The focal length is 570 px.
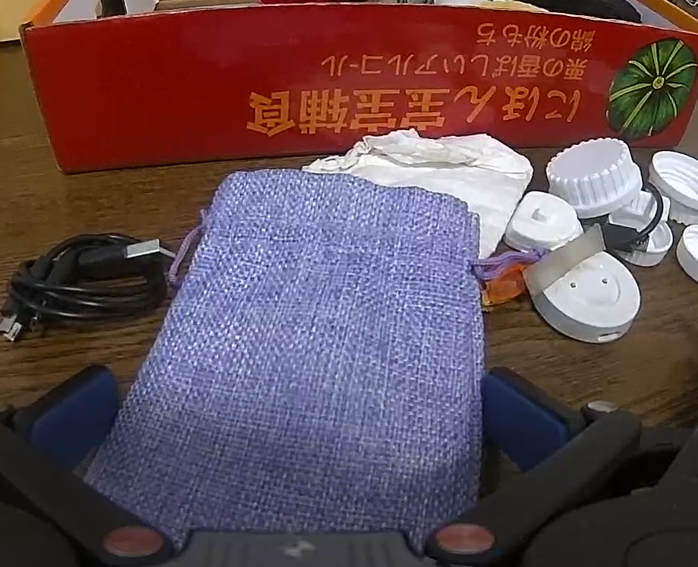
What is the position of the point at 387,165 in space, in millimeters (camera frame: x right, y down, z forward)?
(16, -48, 229)

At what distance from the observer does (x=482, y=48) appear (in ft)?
0.71

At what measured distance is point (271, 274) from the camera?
168 mm

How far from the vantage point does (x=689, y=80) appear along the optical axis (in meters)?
0.25

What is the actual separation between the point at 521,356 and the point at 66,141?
198 millimetres

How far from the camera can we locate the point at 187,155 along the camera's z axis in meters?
0.23

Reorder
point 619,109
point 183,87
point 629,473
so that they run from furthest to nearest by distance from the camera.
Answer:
point 619,109
point 183,87
point 629,473

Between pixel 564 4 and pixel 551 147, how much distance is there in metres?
0.08

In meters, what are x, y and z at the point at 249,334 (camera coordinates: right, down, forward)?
(-0.027, 0.014, 0.156)

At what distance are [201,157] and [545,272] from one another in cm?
14.8

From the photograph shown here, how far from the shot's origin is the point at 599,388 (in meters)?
0.17

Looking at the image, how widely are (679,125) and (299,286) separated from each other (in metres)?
0.24

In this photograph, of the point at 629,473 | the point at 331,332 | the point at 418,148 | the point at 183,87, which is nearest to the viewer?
the point at 629,473

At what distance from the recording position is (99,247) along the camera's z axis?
175 millimetres

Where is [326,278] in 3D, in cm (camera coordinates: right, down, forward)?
(-0.7, -0.2, 16.6)

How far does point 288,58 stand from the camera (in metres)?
0.21

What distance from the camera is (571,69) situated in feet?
0.76

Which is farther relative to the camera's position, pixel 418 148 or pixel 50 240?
pixel 418 148

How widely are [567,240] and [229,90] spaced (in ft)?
0.47

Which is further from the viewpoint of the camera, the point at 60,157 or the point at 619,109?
the point at 619,109

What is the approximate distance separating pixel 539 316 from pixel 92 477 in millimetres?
147

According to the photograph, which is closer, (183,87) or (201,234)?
(201,234)

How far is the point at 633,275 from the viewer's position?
0.20m
